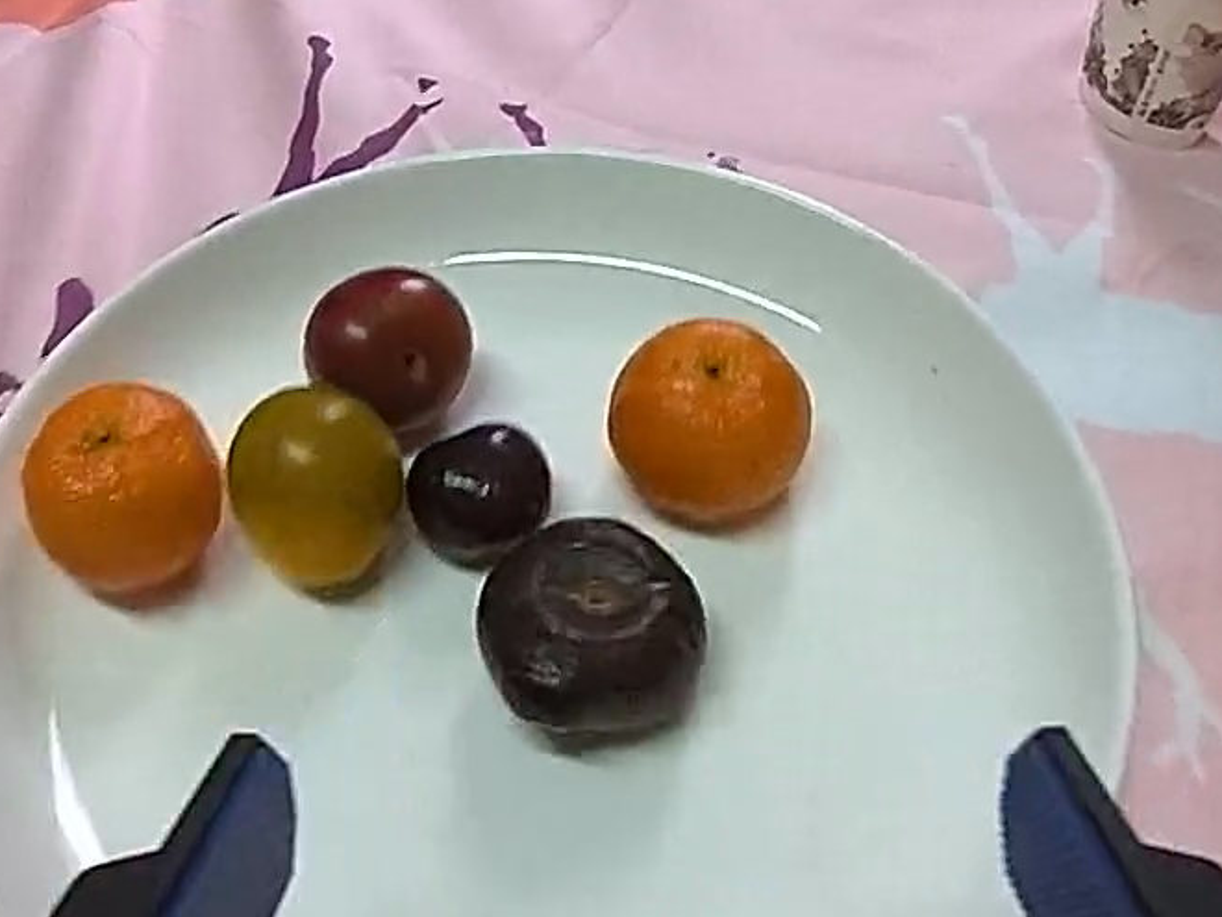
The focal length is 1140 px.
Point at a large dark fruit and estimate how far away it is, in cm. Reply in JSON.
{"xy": [589, 632], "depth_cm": 21.6}
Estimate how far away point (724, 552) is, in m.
0.257
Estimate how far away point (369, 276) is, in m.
0.259
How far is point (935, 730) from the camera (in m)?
0.227
